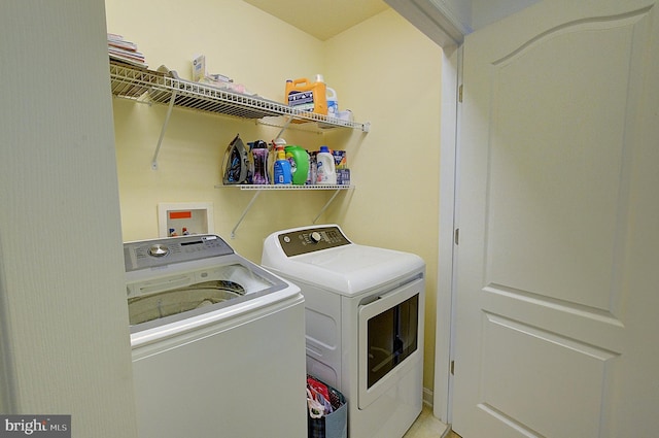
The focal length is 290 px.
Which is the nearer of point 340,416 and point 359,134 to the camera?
point 340,416

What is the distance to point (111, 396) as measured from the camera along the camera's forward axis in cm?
46

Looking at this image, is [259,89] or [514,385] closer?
[514,385]

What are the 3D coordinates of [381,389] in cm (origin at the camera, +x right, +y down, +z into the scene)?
(27, 88, 150)

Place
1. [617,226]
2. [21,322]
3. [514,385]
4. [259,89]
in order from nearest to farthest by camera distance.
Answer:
[21,322], [617,226], [514,385], [259,89]

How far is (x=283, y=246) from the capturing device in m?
1.79

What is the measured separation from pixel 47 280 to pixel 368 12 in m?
2.46

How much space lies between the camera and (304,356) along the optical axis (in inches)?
44.1

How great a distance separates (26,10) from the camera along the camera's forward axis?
0.36 metres

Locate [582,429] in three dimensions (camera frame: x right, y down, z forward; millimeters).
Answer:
(1101, 914, 1261)

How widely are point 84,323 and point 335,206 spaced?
2211 millimetres

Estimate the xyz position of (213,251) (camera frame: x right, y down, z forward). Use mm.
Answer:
(-598, 170, 1495)

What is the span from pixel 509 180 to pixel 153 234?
6.28 ft

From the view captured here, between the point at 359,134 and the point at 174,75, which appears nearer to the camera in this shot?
the point at 174,75

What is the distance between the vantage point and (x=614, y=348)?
1.15 m

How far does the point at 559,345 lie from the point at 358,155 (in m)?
1.72

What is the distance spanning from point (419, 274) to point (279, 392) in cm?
106

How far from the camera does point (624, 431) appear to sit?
45.1 inches

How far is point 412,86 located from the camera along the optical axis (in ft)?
6.57

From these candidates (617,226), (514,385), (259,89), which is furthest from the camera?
(259,89)

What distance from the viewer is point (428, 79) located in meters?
1.92

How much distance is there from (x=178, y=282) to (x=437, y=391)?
1.68 meters

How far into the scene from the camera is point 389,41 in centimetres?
210
